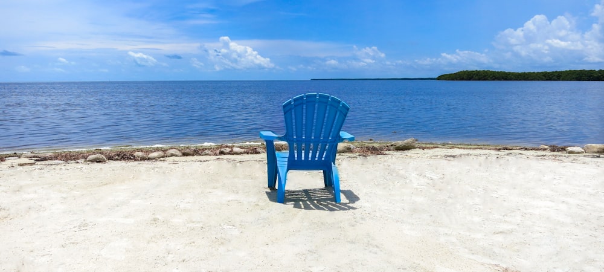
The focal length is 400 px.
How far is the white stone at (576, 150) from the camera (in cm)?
847.7
